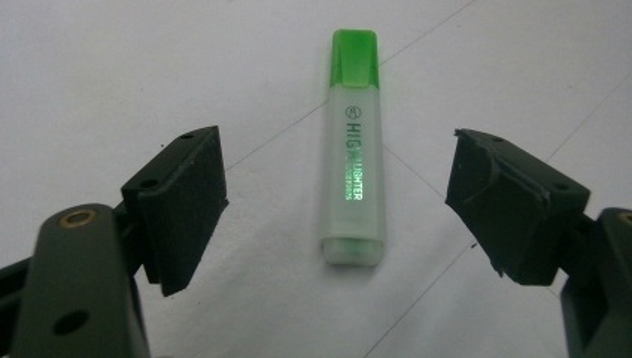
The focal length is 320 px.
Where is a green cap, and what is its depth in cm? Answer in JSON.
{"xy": [354, 51], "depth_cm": 16.2}
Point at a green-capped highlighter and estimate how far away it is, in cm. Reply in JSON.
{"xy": [354, 220], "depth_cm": 12.2}
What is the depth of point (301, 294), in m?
0.122
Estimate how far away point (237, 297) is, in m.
0.122
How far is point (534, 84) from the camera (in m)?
0.170
